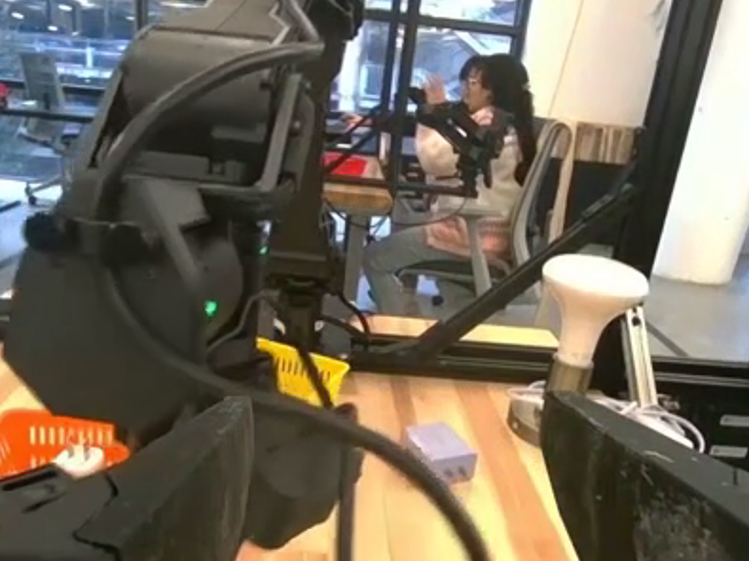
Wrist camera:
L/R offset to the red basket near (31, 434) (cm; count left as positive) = 25
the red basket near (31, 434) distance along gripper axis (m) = 0.29
